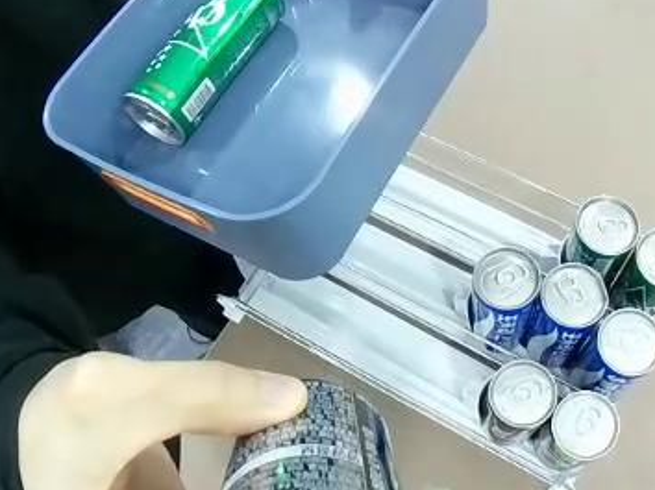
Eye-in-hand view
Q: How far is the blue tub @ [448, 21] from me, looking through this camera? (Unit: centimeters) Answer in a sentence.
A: Seen from the camera, the blue tub @ [448, 21] lies at a depth of 38.9 centimeters.
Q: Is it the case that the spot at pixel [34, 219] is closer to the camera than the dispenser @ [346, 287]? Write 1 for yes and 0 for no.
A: 1
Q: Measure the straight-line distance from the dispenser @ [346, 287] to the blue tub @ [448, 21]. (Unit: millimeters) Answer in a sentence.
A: The distance of the dispenser @ [346, 287] from the blue tub @ [448, 21] is about 331 millimeters.
